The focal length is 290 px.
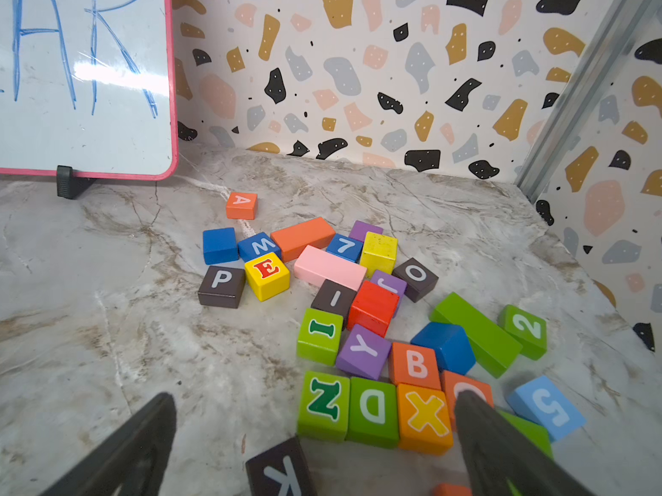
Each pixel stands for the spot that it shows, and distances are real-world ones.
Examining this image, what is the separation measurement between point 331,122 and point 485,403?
42.4 cm

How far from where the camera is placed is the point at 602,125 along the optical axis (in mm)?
376

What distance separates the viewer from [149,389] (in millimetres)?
177

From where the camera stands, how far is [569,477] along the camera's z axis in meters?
0.065

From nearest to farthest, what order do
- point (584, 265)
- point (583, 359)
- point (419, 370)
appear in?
point (419, 370)
point (583, 359)
point (584, 265)

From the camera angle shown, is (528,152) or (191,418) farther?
(528,152)

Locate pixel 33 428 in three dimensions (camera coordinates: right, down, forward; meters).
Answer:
(-0.169, 0.096, 0.155)

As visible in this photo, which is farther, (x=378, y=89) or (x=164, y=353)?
(x=378, y=89)

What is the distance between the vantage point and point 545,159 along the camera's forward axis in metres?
0.434

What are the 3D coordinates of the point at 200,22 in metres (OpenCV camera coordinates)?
(-0.177, -0.285, 0.375)

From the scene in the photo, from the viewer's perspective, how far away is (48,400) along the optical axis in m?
0.166

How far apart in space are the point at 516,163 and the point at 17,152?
0.654 metres

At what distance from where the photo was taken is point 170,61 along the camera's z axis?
0.293m

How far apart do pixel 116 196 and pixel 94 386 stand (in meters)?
0.217

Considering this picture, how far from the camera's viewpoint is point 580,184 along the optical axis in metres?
0.397

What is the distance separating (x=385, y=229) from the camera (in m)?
0.329

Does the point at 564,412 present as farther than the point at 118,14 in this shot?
No

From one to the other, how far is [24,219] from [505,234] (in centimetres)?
51.7

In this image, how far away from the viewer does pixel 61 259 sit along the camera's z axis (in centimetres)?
24.0

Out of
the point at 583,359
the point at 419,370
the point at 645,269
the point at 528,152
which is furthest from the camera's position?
the point at 528,152

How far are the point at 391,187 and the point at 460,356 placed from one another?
239 mm

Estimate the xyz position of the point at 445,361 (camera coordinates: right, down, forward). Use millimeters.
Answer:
(79, 73, 204)

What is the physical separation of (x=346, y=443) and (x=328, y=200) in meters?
0.246
